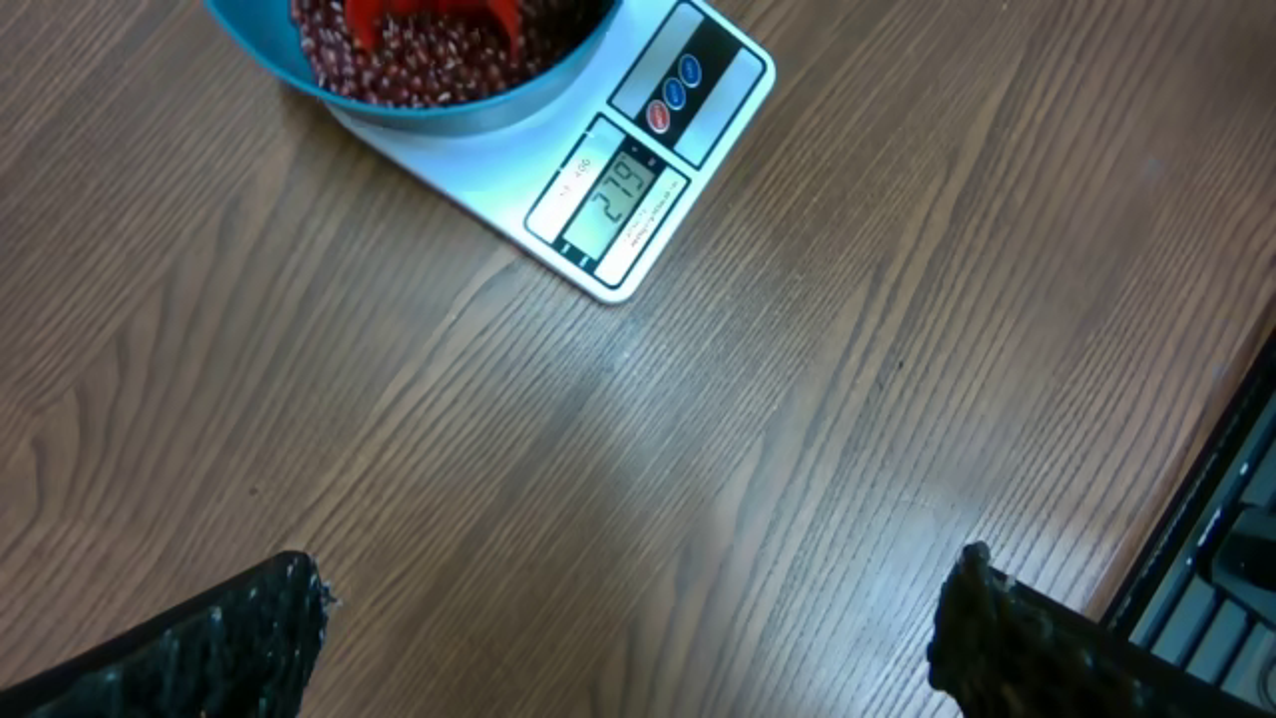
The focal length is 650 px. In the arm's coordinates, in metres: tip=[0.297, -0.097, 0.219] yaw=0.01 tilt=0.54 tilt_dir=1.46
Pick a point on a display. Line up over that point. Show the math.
Display: at (613, 198)
Spot straight below the gripper: (604, 464)
Offset right in the picture ≈ 0.002 m
Offset up in the picture ≈ 0.129 m
Picture right, in the arm's axes = (cos(yaw), sin(yaw)) = (cos(0.01), sin(0.01)) = (1.000, 0.010)
Picture up, in the arm's axes = (-sin(yaw), cos(yaw)) = (-0.010, 1.000)
Move = offset right × picture right + offset up × picture up = 0.002 × (1.000, 0.010) + 0.129 × (-0.010, 1.000) = (0.001, 0.129) m
New position = tip + move = (0.297, -0.097) + (0.001, 0.129) = (0.298, 0.032) m
Length of the move = √(0.001² + 0.129²) = 0.129 m
Already lined up (within 0.02 m)? 0.129 ≥ 0.02, so no
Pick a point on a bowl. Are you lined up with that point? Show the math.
Bowl: at (489, 118)
Spot straight below the gripper: (604, 464)
Offset right in the picture ≈ -0.048 m
Offset up in the picture ≈ 0.140 m
Picture right, in the arm's axes = (cos(yaw), sin(yaw)) = (cos(0.01), sin(0.01)) = (1.000, 0.010)
Picture up, in the arm's axes = (-sin(yaw), cos(yaw)) = (-0.010, 1.000)
Move = offset right × picture right + offset up × picture up = -0.048 × (1.000, 0.010) + 0.140 × (-0.010, 1.000) = (-0.049, 0.140) m
New position = tip + move = (0.297, -0.097) + (-0.049, 0.140) = (0.248, 0.043) m
Length of the move = √((-0.049)² + 0.140²) = 0.148 m
Lined up (within 0.02 m)? 0.148 ≥ 0.02, so no
